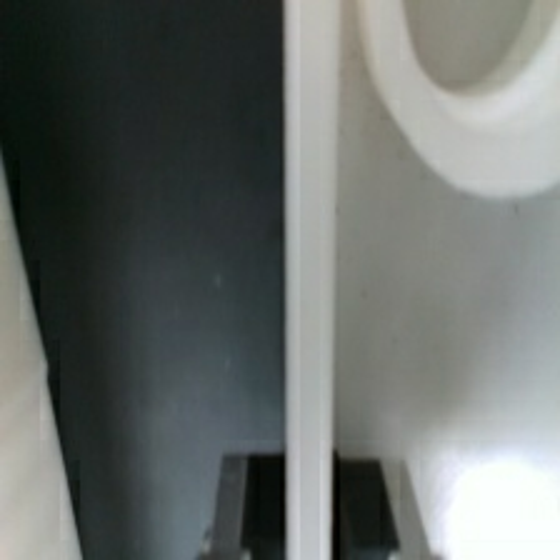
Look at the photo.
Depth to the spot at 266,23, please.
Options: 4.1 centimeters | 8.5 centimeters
8.5 centimeters
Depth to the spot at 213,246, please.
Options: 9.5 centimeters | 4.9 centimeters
9.5 centimeters
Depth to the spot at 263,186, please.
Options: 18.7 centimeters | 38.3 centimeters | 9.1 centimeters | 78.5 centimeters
9.1 centimeters
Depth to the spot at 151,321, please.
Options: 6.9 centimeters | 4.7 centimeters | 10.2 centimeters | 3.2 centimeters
10.2 centimeters
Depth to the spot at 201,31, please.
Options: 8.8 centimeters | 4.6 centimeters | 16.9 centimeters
8.8 centimeters
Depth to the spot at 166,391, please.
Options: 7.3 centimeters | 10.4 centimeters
10.4 centimeters
